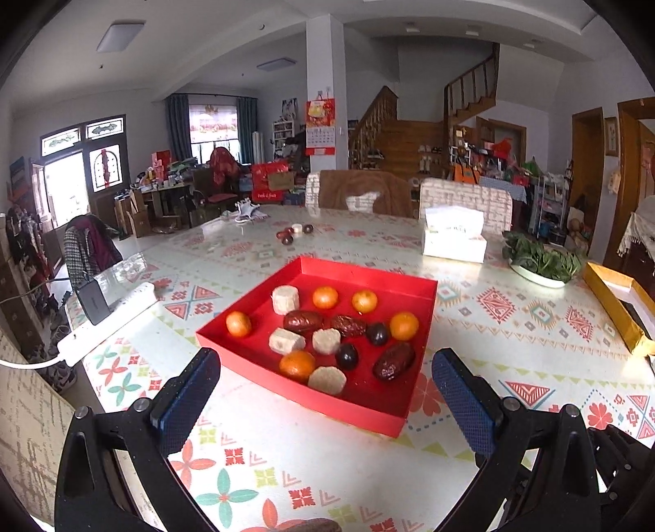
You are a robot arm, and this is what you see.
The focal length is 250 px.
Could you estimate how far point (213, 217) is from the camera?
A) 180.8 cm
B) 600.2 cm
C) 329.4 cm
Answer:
C)
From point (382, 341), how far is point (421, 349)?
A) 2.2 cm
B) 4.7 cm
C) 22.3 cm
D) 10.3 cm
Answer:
B)
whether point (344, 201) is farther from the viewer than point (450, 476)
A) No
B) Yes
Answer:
B)
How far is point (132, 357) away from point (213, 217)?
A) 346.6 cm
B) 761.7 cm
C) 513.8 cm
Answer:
A)
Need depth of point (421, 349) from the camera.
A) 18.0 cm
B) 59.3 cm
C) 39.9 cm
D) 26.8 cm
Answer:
D)
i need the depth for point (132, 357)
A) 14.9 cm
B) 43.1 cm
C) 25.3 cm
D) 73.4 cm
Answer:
C)
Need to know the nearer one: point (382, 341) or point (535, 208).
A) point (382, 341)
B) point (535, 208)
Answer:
A)
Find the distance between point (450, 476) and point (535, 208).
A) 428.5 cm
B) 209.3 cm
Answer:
A)
